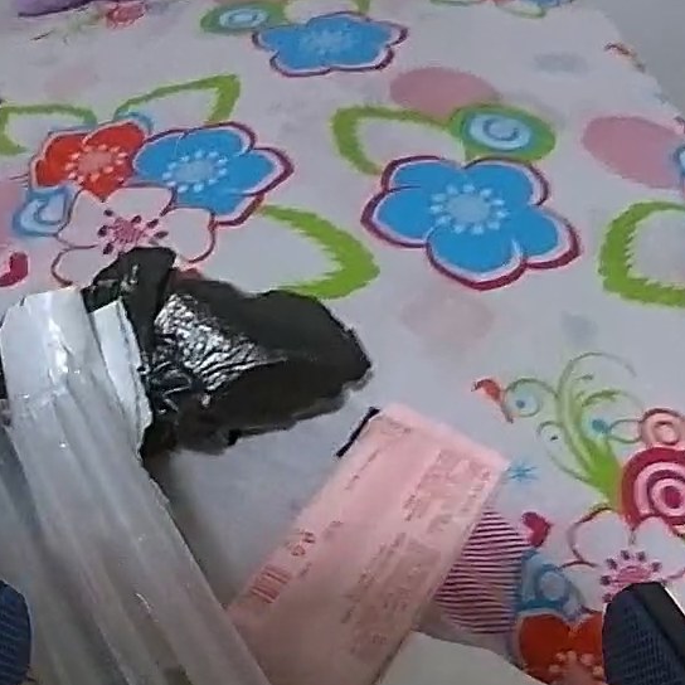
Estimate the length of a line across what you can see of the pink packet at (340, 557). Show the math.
Actual size ≈ 3.8 cm
Opposite edges: (295, 525), (420, 614)
Size in pixels = √((420 − 295)² + (614 − 525)²) = 153 px
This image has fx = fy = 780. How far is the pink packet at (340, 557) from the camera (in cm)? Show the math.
Distance = focal length × actual size / size in pixels = 780 × 3.8 / 153 = 19.4 cm
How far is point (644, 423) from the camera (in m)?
0.22
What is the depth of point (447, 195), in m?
0.29
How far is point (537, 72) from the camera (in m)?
0.37
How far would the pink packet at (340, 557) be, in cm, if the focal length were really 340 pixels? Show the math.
Distance = focal length × actual size / size in pixels = 340 × 3.8 / 153 = 8.4 cm
